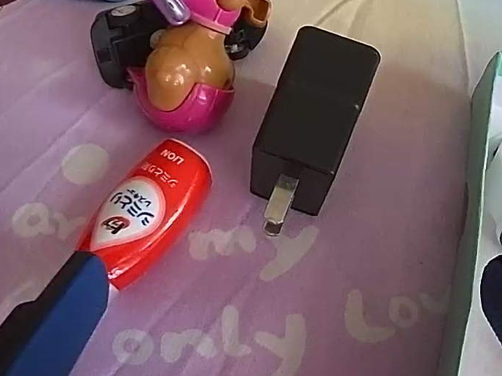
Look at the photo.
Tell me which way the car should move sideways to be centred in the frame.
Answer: Right
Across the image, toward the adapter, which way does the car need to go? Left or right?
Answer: Right
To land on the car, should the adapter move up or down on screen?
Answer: Up
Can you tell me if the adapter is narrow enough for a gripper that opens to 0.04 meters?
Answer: Yes
